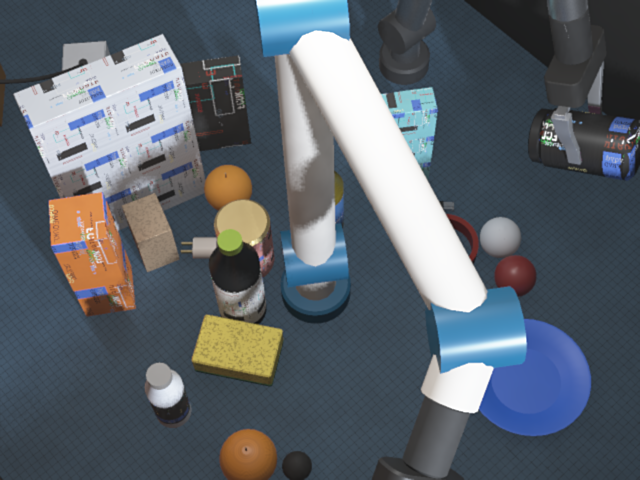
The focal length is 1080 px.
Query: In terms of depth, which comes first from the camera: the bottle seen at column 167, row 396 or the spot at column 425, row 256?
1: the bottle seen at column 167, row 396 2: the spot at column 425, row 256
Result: 2
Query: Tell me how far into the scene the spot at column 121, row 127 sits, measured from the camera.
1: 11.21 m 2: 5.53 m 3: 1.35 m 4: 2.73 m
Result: 3
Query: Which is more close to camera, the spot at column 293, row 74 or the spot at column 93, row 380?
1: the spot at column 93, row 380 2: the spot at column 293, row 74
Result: 2
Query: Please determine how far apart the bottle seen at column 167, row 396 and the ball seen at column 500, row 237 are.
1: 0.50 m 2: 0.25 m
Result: 1
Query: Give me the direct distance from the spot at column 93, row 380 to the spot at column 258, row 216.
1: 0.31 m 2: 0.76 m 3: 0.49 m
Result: 1
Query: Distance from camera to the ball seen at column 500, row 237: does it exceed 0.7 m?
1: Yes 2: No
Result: 1
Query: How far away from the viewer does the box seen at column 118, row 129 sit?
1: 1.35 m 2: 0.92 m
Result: 1
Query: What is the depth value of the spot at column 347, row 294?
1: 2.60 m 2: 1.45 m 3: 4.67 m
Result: 2
